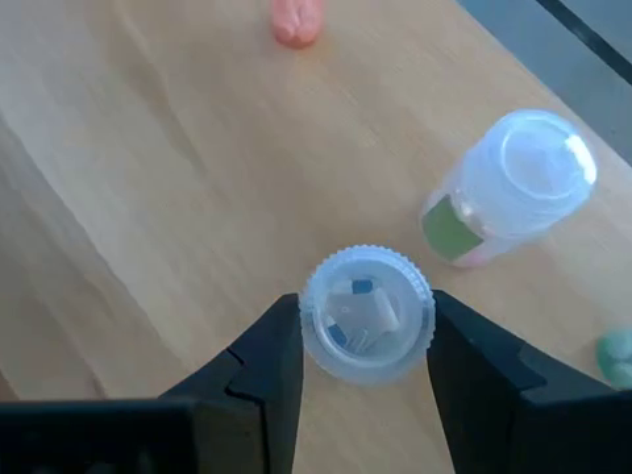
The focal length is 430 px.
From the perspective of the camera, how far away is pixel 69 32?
0.598 ft

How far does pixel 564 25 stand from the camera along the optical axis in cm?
139.8

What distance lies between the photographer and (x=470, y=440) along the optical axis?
0.244 feet

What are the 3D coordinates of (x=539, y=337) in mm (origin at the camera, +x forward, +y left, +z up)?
(160, -85, -38)

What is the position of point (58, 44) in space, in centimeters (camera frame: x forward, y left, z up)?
(18.0, 10.8, 8.1)

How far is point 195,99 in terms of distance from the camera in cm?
17.8

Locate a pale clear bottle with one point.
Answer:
(365, 316)

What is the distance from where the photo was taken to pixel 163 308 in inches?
6.03

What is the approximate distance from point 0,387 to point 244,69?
256 millimetres

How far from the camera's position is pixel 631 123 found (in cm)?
130.0

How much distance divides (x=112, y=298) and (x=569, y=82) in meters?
1.502

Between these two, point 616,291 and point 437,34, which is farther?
point 437,34

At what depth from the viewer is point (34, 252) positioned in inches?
11.78

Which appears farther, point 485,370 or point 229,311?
point 229,311

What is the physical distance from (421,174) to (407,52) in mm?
60

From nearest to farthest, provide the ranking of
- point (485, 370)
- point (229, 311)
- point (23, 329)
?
point (485, 370) < point (229, 311) < point (23, 329)

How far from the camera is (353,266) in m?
0.099

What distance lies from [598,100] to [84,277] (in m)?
1.534
